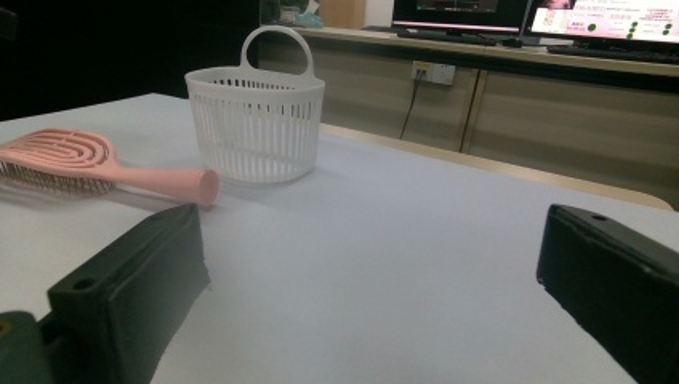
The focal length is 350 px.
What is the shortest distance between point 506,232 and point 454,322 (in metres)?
0.122

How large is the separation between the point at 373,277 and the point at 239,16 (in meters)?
1.318

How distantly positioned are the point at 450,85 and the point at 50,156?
138.6cm

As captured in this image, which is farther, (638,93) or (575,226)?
(638,93)

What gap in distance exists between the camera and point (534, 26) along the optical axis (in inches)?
58.21

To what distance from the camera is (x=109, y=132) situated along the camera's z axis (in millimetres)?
454

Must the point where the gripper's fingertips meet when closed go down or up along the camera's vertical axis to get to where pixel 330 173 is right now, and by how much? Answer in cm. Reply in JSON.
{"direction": "up", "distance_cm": 2.6}

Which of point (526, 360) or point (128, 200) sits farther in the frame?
point (128, 200)

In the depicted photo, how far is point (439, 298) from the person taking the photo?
22.0cm

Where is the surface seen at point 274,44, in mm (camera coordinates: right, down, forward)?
(-296, -681, 1601)

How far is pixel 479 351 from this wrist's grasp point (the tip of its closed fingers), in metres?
0.128

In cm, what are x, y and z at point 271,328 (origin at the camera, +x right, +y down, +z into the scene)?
(-3.7, 7.6, 19.3)

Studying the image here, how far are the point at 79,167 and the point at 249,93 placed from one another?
0.511 ft

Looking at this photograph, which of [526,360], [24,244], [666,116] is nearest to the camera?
[526,360]

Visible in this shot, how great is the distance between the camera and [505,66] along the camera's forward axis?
1.302 meters

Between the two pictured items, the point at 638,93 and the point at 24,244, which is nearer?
the point at 24,244

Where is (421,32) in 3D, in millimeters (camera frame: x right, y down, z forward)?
(397, -760, 1659)

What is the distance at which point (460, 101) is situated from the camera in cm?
143.2

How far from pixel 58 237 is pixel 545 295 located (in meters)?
0.344

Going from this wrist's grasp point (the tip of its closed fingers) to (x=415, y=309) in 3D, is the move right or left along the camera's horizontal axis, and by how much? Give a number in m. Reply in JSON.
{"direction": "right", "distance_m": 0.038}

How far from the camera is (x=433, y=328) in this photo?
7.82 inches

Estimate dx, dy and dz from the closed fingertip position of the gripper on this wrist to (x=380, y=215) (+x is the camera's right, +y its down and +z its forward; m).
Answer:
(0.028, 0.014, 0.194)

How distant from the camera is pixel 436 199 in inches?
13.32

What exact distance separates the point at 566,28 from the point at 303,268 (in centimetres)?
169.0

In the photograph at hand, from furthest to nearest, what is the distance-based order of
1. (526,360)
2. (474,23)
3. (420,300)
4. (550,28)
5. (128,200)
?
(474,23)
(550,28)
(128,200)
(420,300)
(526,360)

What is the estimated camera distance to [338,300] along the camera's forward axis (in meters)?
0.215

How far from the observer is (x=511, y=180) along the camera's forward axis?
38.9cm
